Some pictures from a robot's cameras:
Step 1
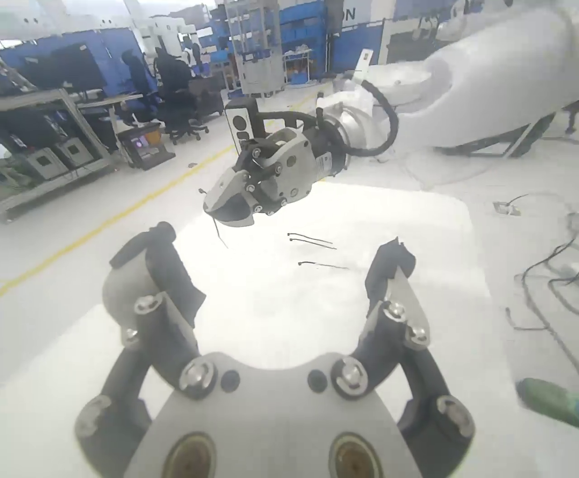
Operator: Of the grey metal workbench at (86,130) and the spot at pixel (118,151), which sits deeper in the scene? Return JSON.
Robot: {"value": "spot at pixel (118,151)"}
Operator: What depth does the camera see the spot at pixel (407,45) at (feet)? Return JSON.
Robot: {"value_ft": 6.9}
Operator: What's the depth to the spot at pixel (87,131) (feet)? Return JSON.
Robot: {"value_ft": 7.8}
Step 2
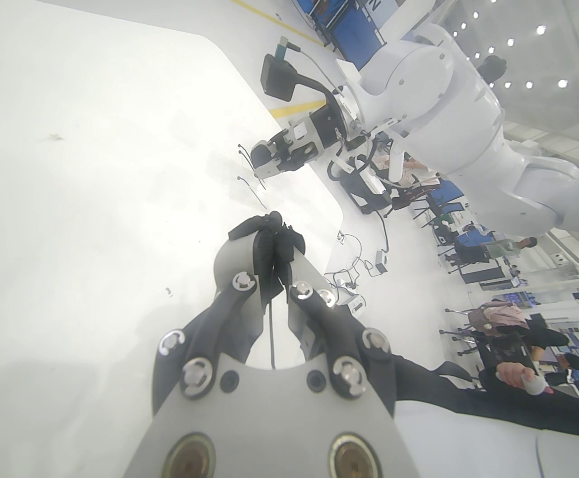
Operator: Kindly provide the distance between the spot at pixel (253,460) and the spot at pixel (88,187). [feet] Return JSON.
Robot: {"value_ft": 1.0}
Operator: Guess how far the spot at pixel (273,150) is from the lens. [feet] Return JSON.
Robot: {"value_ft": 1.1}
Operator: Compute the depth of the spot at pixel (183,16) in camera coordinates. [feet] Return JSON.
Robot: {"value_ft": 5.4}
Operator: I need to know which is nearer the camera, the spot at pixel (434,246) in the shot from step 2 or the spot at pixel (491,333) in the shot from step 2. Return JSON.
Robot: {"value": "spot at pixel (491,333) in the shot from step 2"}
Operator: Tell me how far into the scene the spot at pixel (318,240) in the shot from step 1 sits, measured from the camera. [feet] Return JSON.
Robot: {"value_ft": 1.4}
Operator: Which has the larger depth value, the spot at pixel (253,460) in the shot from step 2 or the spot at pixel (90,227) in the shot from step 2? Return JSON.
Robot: {"value": "spot at pixel (90,227) in the shot from step 2"}
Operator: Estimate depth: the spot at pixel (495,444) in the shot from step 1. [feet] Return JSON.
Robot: {"value_ft": 0.6}
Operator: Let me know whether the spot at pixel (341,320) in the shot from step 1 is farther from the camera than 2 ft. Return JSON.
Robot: {"value": false}
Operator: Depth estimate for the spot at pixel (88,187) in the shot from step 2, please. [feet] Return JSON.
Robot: {"value_ft": 0.8}
